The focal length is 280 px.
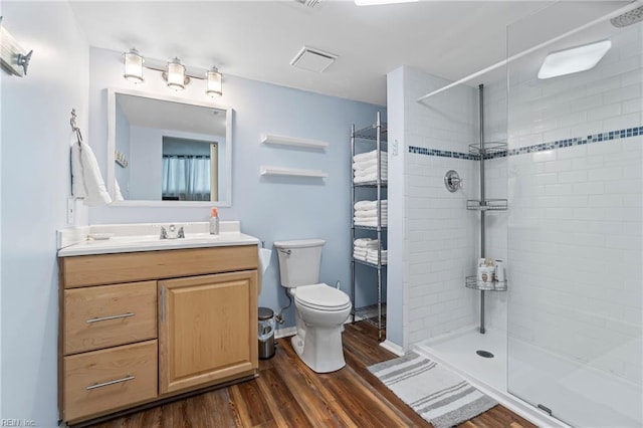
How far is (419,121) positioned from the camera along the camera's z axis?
2244 millimetres

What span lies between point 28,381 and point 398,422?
5.20ft

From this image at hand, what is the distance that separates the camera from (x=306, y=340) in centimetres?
202

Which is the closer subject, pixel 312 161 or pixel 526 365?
pixel 526 365

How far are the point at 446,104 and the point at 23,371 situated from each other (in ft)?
9.59

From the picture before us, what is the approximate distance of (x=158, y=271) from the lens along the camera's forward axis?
5.02ft

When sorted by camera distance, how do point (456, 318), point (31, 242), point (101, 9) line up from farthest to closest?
point (456, 318)
point (101, 9)
point (31, 242)

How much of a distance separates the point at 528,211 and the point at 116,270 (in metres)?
2.58

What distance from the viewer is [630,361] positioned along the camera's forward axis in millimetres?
1539

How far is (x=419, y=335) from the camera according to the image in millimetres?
2232

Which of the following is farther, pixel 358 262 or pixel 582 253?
pixel 358 262

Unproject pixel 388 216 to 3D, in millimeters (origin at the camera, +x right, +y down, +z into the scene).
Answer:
(542, 20, 2291)

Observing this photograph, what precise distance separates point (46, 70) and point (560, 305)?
9.98ft

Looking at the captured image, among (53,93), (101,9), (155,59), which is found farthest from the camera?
(155,59)

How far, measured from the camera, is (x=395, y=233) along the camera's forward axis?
222 cm

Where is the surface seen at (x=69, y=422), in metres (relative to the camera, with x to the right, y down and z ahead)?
(-1.22, 1.01, 1.36)

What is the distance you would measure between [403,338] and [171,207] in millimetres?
1981

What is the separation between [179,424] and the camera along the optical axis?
143 cm

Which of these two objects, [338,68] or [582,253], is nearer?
[582,253]

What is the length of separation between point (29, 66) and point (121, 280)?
973 mm

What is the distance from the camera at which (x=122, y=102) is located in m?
1.92

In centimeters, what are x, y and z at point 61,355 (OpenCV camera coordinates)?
(-122, 66, 132)

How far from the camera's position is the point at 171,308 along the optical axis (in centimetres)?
155
